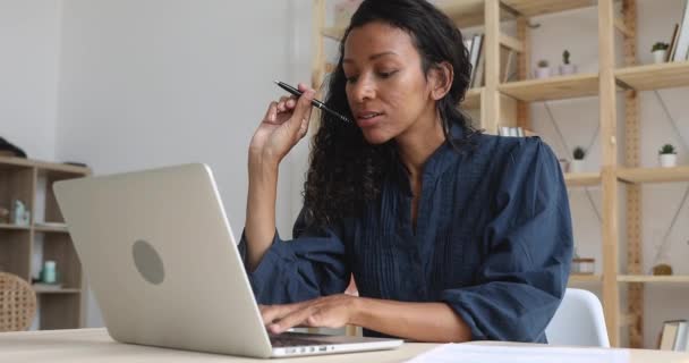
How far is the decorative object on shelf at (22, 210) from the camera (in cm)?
447.7
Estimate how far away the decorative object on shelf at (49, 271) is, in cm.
463.7
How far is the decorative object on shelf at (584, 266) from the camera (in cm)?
307.6
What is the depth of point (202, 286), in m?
1.007
